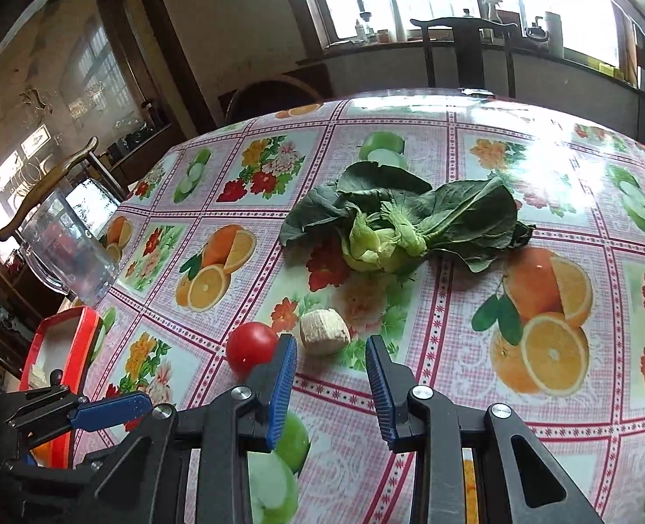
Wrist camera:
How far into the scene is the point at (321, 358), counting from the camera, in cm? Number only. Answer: 14.2
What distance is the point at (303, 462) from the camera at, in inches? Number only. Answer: 4.1
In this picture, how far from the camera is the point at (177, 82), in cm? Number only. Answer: 122.1
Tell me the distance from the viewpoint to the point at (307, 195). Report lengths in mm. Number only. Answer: 215
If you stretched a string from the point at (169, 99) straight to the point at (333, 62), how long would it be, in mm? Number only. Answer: 954
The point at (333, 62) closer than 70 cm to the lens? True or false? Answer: false
